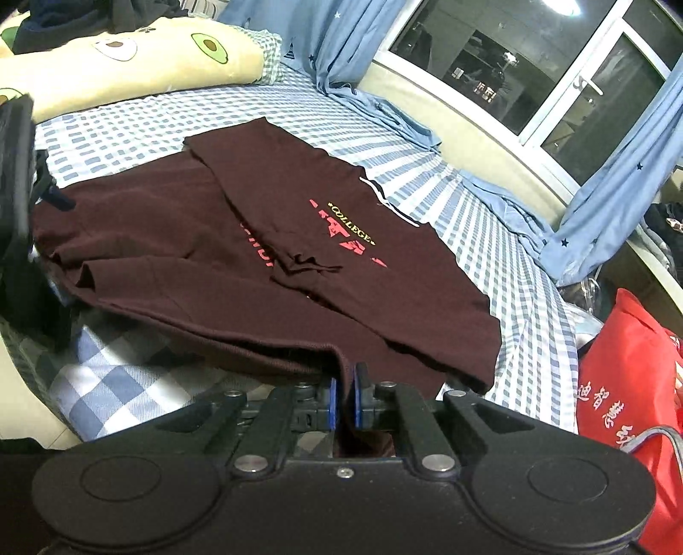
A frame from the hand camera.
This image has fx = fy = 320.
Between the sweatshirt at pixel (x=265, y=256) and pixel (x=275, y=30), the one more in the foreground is the sweatshirt at pixel (x=265, y=256).
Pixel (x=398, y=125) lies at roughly 1.182 m from the camera.
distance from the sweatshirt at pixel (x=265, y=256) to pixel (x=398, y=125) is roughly 1.082 m
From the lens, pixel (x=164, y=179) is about 0.360 m away.
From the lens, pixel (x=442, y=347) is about 0.394 m away.
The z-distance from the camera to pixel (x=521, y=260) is 0.915 m.
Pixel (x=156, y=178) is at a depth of 0.352 m.
